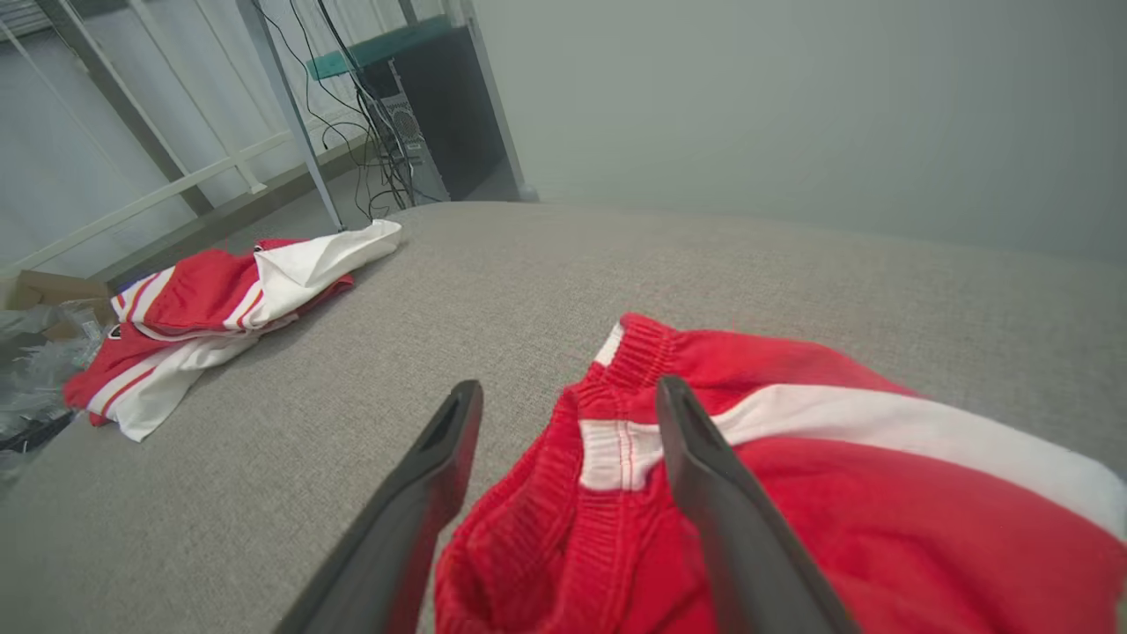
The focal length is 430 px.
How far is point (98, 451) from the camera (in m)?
0.30
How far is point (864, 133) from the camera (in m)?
0.45
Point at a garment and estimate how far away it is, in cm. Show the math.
Position in the image: (197, 311)
Edges: (190, 257), (253, 342)
Size in pixels = sqrt((253 - 190)^2 + (342 - 257)^2) = 106 px
Real size: about 7.5 cm
Depth = focal length * real size / size in pixels = 430 * 7.5 / 106 = 30.4 cm
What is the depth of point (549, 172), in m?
0.73
